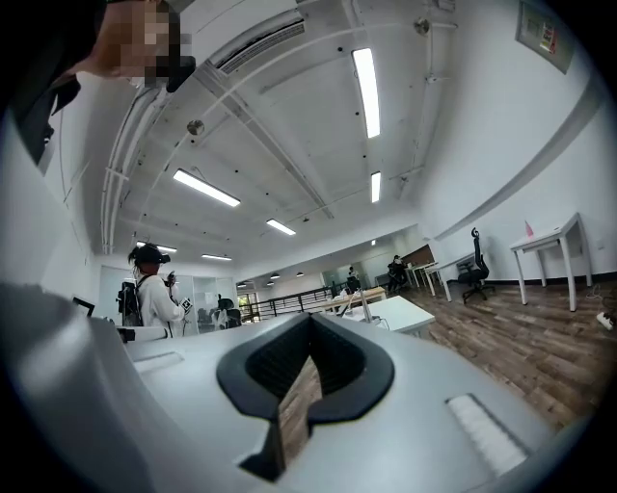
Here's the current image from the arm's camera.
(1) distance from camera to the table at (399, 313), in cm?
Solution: I'd estimate 87.5 centimetres.
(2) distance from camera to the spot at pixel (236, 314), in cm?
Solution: I'd estimate 205.7 centimetres.
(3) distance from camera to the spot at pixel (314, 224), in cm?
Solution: I'd estimate 542.8 centimetres.
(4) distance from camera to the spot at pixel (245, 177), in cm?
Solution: I'd estimate 282.2 centimetres.
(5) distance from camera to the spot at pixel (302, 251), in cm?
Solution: I'd estimate 542.6 centimetres.
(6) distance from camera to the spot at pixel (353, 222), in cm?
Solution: I'd estimate 492.3 centimetres.
